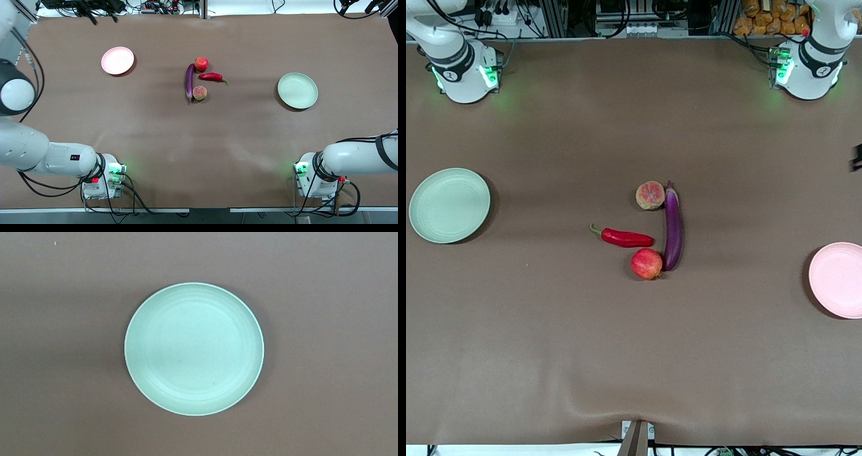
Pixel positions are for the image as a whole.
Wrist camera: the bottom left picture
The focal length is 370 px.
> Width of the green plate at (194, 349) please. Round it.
23 centimeters
